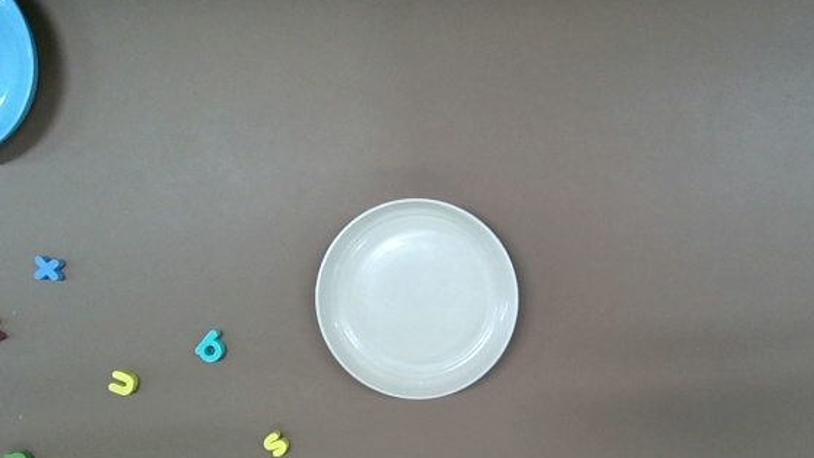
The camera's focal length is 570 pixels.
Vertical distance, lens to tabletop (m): 0.573
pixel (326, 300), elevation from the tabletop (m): 0.020
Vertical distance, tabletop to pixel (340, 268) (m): 0.017
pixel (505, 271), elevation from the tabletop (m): 0.020
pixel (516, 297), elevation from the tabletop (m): 0.024
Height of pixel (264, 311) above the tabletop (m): 0.000
